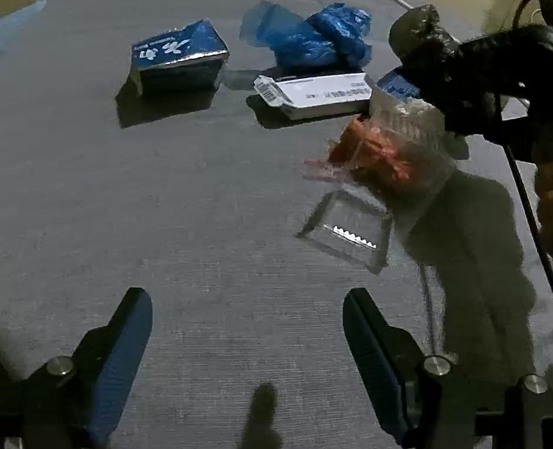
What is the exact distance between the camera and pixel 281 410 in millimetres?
163

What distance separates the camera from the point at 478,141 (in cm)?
33.3

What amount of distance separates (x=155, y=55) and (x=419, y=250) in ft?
0.751

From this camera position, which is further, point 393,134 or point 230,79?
point 230,79

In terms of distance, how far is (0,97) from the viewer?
0.773ft

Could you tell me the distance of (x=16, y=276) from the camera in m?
0.167

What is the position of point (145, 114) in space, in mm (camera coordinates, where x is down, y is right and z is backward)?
(-83, -99, -256)

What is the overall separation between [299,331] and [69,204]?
0.514ft

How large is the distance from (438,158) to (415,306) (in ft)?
0.339

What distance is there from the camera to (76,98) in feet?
0.827

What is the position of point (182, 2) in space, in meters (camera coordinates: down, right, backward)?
(-0.280, -0.114, -0.386)

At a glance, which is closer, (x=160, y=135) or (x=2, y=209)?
(x=2, y=209)

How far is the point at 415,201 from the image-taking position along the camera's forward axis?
0.857ft

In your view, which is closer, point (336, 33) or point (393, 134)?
point (393, 134)

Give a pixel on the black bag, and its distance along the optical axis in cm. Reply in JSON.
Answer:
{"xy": [418, 29], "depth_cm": 21.9}

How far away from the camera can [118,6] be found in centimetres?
35.6

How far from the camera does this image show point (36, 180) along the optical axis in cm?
20.3
